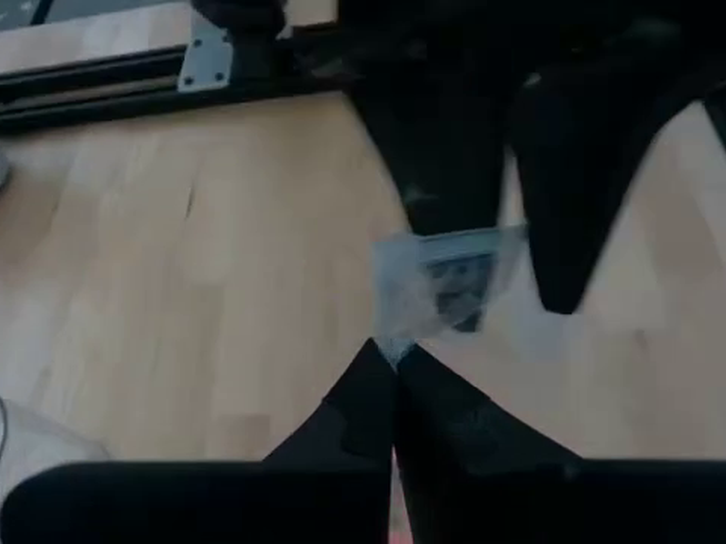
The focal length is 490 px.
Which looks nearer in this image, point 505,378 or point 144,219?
point 505,378

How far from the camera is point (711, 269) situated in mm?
330

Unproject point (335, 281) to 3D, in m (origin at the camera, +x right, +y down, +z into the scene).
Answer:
(-0.021, 0.007, 0.361)

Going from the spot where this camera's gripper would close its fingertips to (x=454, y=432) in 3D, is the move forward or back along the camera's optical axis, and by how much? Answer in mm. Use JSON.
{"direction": "back", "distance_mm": 45}

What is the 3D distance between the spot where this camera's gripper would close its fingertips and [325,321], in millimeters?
240

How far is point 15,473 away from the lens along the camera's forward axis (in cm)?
32.2

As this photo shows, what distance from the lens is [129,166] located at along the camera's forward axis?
0.45 meters

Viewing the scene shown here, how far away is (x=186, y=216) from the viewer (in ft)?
1.34

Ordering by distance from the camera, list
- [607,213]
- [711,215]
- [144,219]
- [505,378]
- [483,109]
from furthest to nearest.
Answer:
[144,219] > [711,215] > [505,378] > [607,213] > [483,109]

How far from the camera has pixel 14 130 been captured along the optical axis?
1.595 feet

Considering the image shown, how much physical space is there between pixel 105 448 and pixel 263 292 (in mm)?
151

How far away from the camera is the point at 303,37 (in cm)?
45.2

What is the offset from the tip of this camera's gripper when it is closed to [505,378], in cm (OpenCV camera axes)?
(8.4, 4.8, 20.3)

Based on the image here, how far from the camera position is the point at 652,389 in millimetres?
299

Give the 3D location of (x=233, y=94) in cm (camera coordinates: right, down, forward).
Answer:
(-12.2, -16.7, 45.7)

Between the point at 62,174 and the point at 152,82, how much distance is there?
12.6 cm

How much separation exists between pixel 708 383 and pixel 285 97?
40.0 centimetres

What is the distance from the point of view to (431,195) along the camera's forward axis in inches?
5.13

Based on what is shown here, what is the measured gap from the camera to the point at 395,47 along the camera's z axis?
0.11 m

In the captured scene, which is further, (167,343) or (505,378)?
(167,343)

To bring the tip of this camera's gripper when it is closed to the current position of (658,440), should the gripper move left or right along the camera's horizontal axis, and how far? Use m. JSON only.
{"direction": "right", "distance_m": 0.164}

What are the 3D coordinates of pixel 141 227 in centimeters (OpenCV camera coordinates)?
(-19.0, -3.8, 41.1)

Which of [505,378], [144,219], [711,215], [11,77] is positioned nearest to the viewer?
[505,378]

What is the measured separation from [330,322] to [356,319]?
0.72 inches

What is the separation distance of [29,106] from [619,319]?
571 mm

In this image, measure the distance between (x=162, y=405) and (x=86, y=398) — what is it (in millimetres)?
61

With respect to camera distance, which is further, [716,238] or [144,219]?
[144,219]
